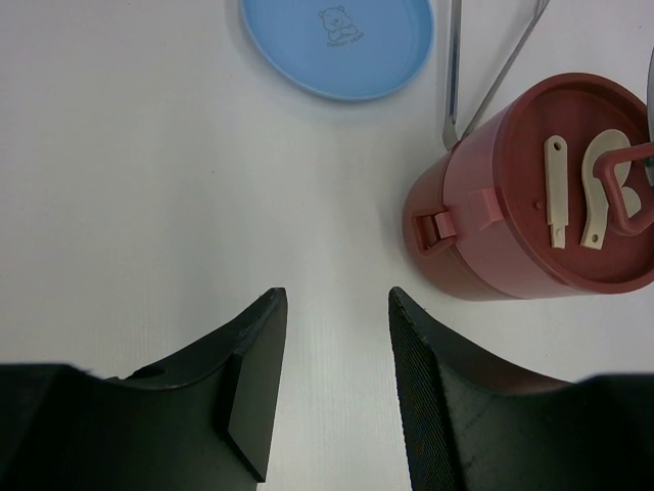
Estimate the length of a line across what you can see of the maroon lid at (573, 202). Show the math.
Physical size ~ 13.8 cm
Edge pixels: (566, 74), (578, 287)
Size in pixels = sqrt((578 - 566)**2 + (287 - 74)**2) = 213 px
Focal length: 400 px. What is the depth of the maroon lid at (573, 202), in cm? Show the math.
Distance from the camera = focal length * physical size / size in pixels = 400 * 13.8 / 213 = 25.9 cm
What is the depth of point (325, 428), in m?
0.345
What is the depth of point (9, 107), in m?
0.331
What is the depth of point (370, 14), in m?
0.426
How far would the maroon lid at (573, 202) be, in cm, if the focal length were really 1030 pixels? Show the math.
Distance from the camera = focal length * physical size / size in pixels = 1030 * 13.8 / 213 = 66.7 cm
